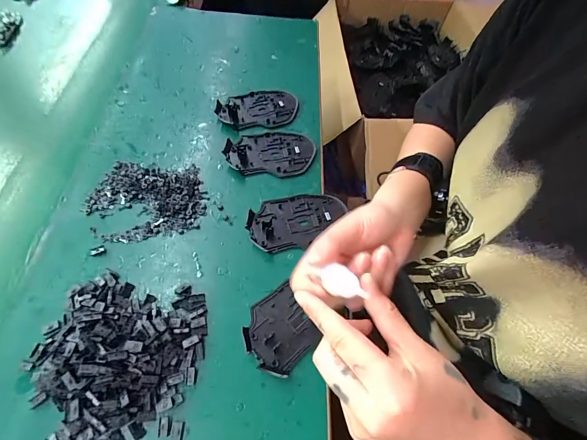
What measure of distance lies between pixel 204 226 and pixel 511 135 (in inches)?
11.59

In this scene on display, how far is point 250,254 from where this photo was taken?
0.338 m

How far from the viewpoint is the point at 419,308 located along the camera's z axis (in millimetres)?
375

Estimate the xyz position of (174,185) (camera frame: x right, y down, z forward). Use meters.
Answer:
(-0.139, -0.040, 0.363)

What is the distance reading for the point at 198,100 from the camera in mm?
454

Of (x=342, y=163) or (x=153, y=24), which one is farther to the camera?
(x=342, y=163)

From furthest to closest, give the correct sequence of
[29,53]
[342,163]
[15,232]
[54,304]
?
1. [342,163]
2. [29,53]
3. [15,232]
4. [54,304]

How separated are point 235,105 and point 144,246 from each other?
0.764 feet

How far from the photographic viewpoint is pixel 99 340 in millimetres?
268

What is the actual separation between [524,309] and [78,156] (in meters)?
0.480

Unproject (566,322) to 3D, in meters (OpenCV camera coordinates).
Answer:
(0.177, 0.066, 0.202)

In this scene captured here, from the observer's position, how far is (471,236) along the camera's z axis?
0.871 ft

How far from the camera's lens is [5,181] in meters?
0.366

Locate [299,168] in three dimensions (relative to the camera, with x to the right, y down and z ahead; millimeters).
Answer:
(8, -66, 399)

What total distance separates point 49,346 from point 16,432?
0.062 meters

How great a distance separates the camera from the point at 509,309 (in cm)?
23.1

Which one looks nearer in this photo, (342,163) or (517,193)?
(517,193)

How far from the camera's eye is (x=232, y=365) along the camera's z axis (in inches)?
11.07

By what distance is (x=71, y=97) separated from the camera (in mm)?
439

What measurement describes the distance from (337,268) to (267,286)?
0.372ft

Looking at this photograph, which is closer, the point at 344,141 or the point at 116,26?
the point at 116,26

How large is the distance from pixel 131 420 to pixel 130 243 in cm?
16.3

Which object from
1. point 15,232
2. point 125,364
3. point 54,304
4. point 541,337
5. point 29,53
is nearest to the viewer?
point 541,337
